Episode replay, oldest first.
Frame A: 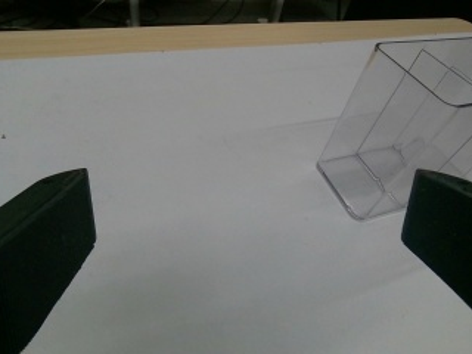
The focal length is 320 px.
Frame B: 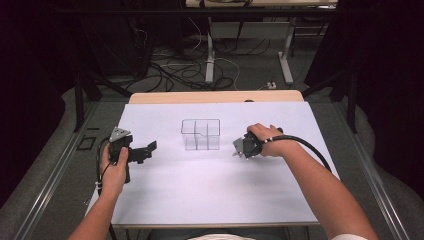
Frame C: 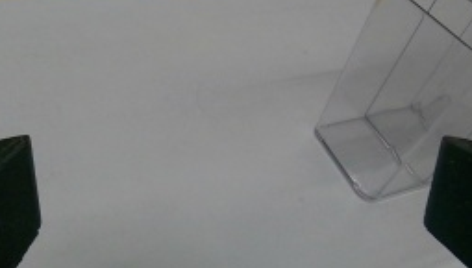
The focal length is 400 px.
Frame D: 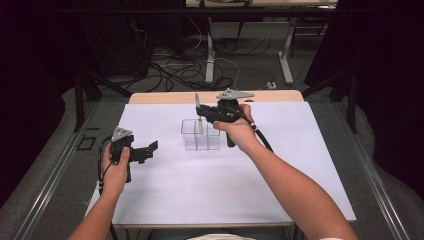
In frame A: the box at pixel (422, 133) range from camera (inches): 6.9
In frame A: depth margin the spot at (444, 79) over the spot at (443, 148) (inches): 1.3
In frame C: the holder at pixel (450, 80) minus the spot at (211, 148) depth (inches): -2.5
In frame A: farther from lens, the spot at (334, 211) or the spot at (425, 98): spot at (334, 211)
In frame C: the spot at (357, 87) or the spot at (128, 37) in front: spot at (357, 87)
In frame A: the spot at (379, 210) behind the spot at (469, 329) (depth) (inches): 1.6
